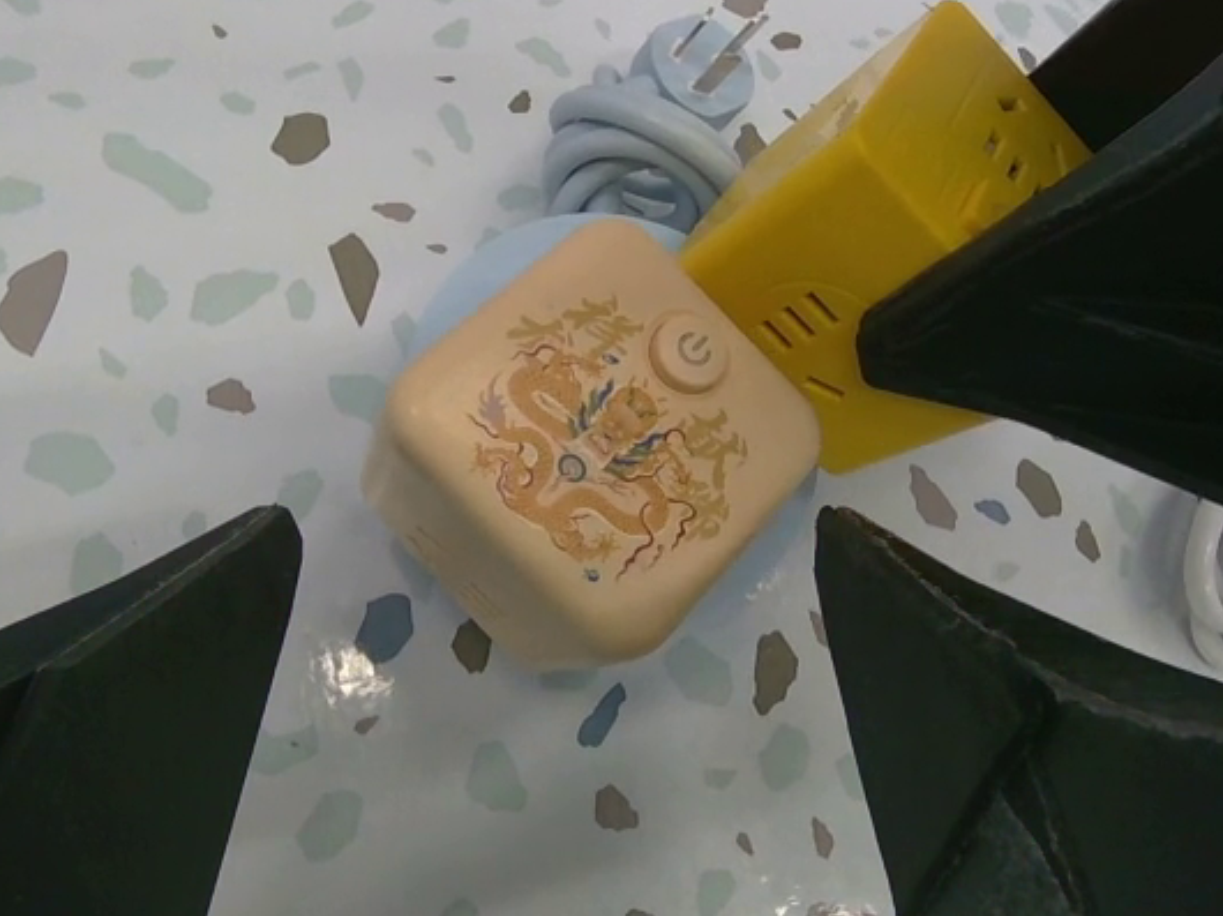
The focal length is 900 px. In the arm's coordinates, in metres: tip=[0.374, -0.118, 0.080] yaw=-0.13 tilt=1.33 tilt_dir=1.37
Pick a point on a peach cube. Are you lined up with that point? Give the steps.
Peach cube: at (589, 444)
Where the gripper would land if it went straight down: (553, 527)
Error right in the picture ≈ 0.001 m
Error up in the picture ≈ 0.007 m
Picture right, in the arm's axes = (cos(yaw), sin(yaw)) = (cos(-0.13), sin(-0.13)) = (0.992, -0.130)
Picture up, in the arm's axes = (-sin(yaw), cos(yaw)) = (0.130, 0.992)
Move = error right × picture right + error up × picture up = 0.001 × (0.992, -0.130) + 0.007 × (0.130, 0.992) = (0.002, 0.007) m
Target = tip + move = (0.374, -0.118) + (0.002, 0.007) = (0.376, -0.111) m
Length of the move = √(0.002² + 0.007²) = 0.007 m
Lined up (within 0.02 m)? 0.007 < 0.02, so yes
